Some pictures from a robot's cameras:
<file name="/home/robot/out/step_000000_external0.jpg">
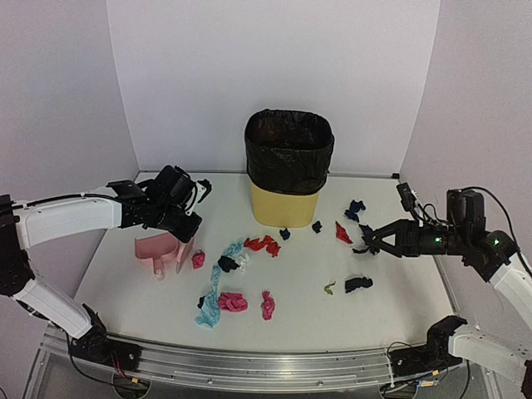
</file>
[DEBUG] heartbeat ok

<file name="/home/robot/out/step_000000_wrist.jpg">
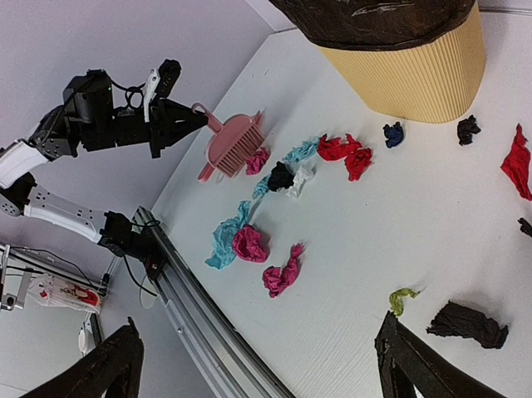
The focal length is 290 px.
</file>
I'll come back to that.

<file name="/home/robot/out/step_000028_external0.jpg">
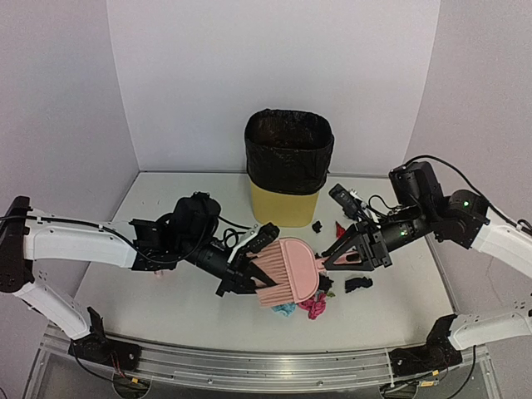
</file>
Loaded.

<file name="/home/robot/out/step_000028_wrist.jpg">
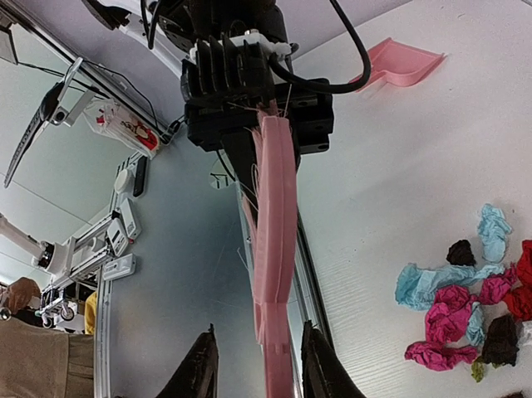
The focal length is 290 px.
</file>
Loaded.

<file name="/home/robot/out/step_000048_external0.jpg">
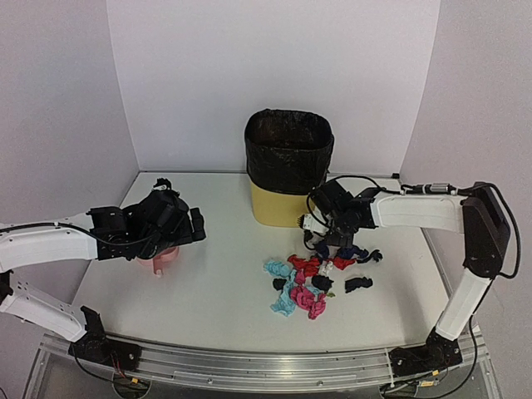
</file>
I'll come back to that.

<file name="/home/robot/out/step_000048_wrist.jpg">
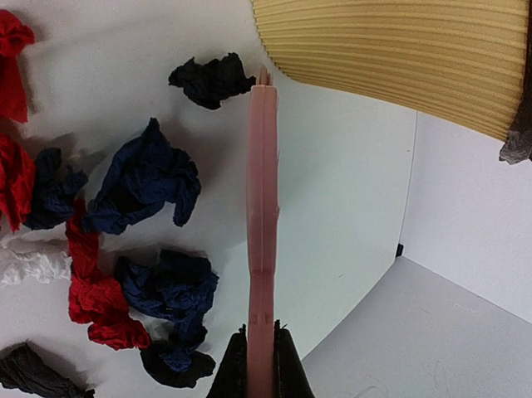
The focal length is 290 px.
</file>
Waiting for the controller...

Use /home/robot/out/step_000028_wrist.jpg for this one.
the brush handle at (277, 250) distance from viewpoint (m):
0.09
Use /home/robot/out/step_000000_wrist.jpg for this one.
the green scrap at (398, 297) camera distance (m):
0.28
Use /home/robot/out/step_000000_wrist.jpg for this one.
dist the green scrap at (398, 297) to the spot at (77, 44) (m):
0.88
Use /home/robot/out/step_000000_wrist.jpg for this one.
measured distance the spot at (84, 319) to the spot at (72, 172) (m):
0.50
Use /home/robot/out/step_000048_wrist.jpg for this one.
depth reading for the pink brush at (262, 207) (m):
0.09
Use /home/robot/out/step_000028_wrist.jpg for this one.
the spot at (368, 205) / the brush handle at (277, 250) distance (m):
0.34
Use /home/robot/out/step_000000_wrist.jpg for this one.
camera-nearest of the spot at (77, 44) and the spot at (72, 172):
spot at (77, 44)
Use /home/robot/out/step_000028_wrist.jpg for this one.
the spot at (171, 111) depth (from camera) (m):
0.77
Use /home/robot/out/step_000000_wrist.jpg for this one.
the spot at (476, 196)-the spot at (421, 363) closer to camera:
spot at (421, 363)
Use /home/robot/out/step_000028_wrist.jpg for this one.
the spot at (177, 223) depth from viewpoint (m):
0.60
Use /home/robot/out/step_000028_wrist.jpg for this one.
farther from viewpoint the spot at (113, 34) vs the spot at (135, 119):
spot at (135, 119)
